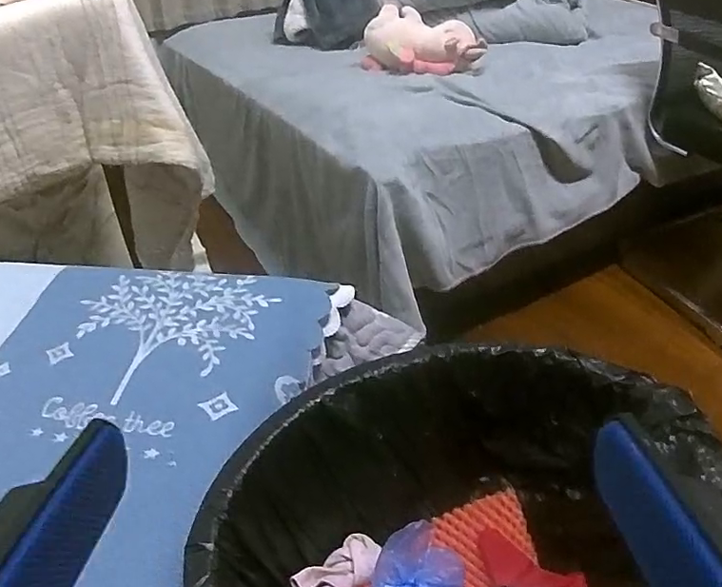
Is the gap between the camera and the spot at pixel (x=165, y=177) smaller than 2000 mm? Yes or no?
Answer: Yes.
So which is further, the spot at pixel (x=394, y=254) or the spot at pixel (x=22, y=290)?
Answer: The spot at pixel (x=394, y=254).
Is it the spot at pixel (x=344, y=262) or the spot at pixel (x=225, y=154) that's farther from the camera?
Answer: The spot at pixel (x=225, y=154).
Distance of the spot at pixel (x=67, y=219) from the lens?
Answer: 1843 mm.
